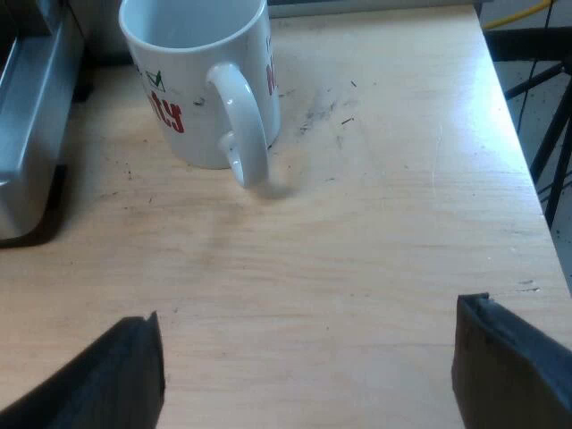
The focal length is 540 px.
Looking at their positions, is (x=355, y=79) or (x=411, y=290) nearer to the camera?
(x=411, y=290)

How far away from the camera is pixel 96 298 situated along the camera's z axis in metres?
0.314

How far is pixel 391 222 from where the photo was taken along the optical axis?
33.0 cm

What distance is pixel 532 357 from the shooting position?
82 mm

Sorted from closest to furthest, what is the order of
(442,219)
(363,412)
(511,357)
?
(511,357) < (363,412) < (442,219)

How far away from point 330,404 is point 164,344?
94 mm

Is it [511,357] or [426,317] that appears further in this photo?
[426,317]

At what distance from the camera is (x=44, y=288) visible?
319mm

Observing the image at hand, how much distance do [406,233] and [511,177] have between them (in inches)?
3.14

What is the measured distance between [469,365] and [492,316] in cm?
1.3

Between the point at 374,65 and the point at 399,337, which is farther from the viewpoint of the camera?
the point at 374,65

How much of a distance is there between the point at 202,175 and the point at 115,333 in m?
0.270

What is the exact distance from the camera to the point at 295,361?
0.934 ft

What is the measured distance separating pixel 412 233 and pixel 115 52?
0.267 metres

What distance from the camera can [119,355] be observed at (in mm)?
90

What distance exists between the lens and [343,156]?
36.2 cm

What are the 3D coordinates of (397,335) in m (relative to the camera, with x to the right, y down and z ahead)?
(0.054, 0.059, 0.289)

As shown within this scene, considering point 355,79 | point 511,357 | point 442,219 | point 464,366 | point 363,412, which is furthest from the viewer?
point 355,79

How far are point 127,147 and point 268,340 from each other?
0.575ft

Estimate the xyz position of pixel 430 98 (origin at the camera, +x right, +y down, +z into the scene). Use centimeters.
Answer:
(9.6, -8.8, 38.6)

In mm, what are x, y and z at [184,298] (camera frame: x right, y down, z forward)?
(-62, 42, 310)

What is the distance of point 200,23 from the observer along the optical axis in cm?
35.4

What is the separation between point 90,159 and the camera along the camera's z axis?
37.4 cm
